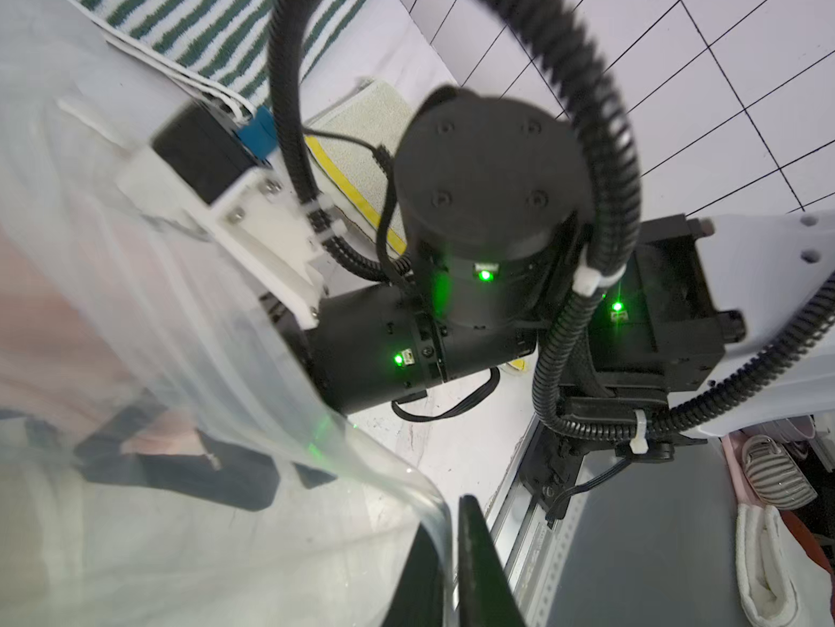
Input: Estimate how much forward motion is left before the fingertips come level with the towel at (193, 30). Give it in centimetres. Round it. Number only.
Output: 32
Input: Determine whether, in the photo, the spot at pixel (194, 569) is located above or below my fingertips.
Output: below
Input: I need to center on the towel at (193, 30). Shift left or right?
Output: left
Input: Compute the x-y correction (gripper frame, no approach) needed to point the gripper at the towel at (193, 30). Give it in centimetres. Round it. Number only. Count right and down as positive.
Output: -21, -15
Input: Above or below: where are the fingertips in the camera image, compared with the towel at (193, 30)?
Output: below
